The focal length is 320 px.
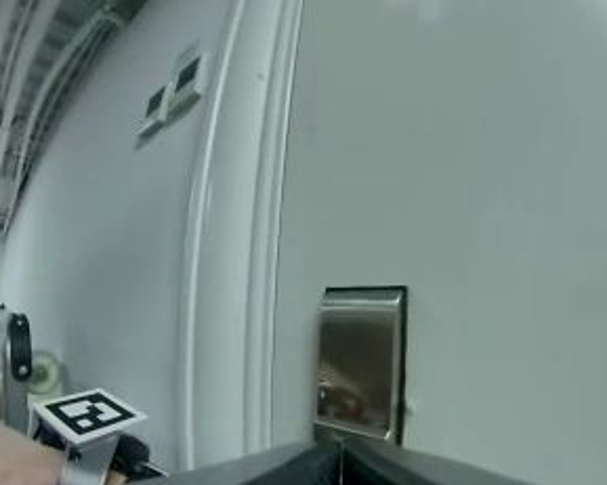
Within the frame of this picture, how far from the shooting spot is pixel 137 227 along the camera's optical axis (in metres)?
0.513

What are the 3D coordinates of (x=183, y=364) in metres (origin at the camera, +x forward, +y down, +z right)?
(0.314, 0.126, -0.129)

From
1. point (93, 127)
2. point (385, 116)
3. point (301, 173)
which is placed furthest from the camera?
point (93, 127)

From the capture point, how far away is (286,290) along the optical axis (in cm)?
28.4

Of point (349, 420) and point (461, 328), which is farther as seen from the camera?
point (349, 420)

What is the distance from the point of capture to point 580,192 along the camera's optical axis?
15.5 centimetres

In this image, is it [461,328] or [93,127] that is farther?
[93,127]

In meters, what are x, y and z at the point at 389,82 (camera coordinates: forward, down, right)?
(0.264, -0.142, 0.073)

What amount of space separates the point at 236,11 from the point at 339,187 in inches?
13.56

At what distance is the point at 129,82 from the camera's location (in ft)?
2.563

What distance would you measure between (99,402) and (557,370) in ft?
1.060

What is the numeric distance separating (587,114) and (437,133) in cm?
10.7

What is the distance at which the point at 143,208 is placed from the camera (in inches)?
20.13

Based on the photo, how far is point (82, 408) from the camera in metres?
0.196

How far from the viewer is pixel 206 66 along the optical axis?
0.474m

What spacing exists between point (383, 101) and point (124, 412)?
32.6 centimetres

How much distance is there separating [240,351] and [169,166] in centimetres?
32.6

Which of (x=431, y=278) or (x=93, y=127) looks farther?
(x=93, y=127)

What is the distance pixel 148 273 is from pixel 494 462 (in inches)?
18.76

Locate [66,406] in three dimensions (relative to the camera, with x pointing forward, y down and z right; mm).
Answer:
(192, 115, -181)

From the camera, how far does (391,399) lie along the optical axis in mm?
193

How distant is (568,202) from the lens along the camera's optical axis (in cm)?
15.9

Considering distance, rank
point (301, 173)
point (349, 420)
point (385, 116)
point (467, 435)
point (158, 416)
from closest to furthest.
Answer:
point (467, 435), point (349, 420), point (385, 116), point (301, 173), point (158, 416)
